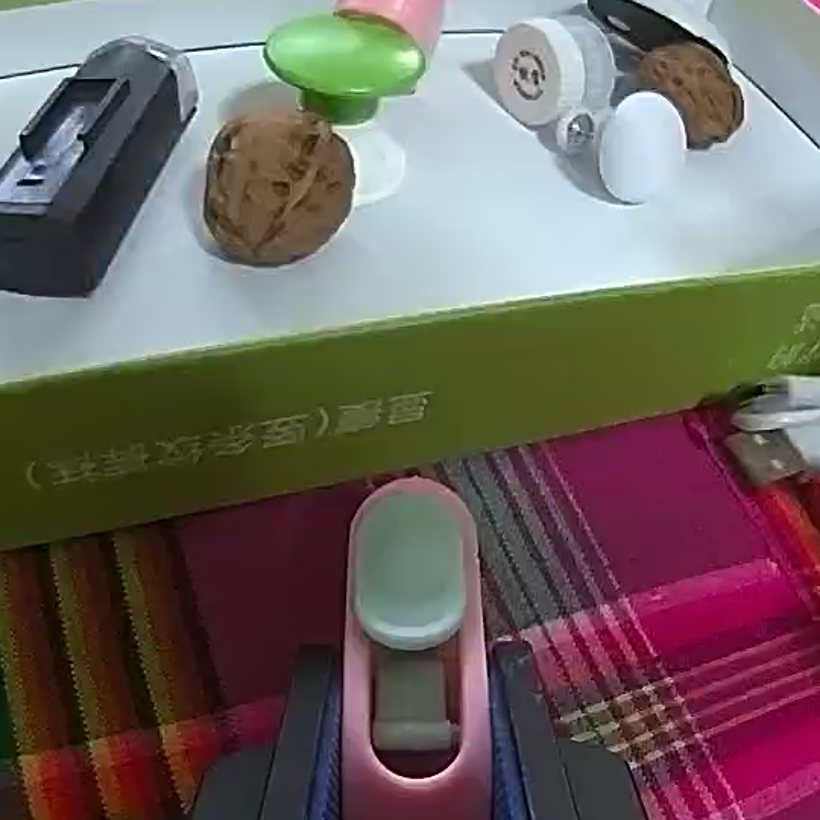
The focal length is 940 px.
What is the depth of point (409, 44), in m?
0.184
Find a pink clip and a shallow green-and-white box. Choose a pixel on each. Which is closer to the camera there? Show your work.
Pink clip: at (398, 817), depth ≈ 10.2 cm
Shallow green-and-white box: at (483, 310), depth ≈ 12.7 cm
Depths: 10.2 < 12.7
Closer: pink clip
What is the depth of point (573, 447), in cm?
16.3
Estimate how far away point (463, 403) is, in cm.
14.1
